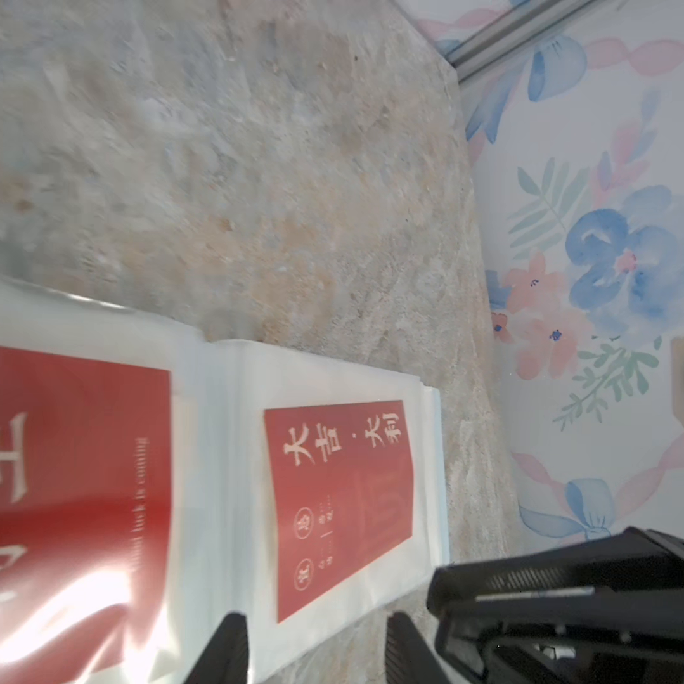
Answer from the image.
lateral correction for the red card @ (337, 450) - right
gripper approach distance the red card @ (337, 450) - 14 centimeters
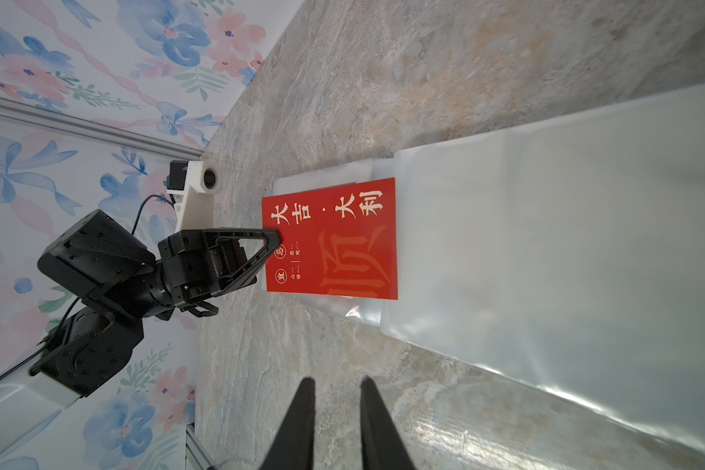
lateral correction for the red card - left
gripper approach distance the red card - 16 centimeters
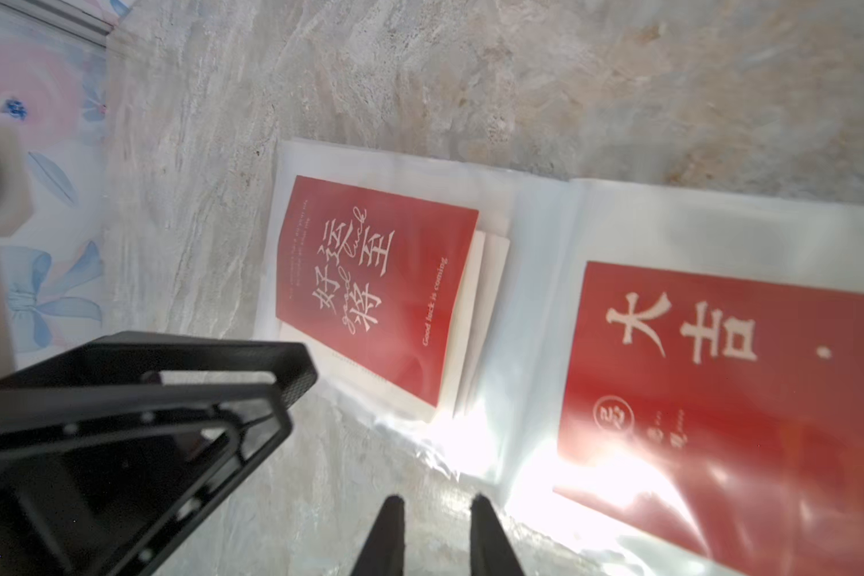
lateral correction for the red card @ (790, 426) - right
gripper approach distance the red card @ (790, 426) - 4 centimeters
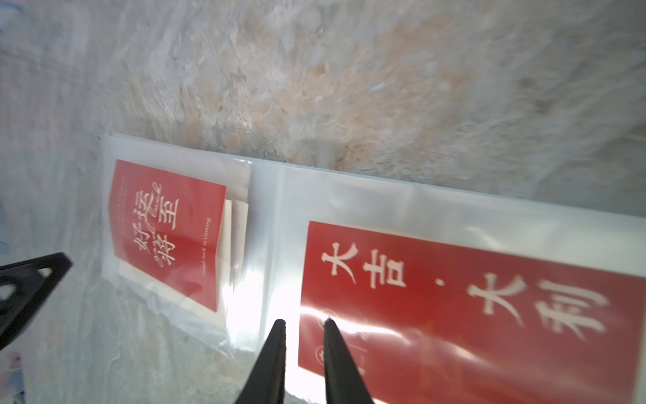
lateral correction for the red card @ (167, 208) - left
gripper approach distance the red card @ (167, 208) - 10 centimeters
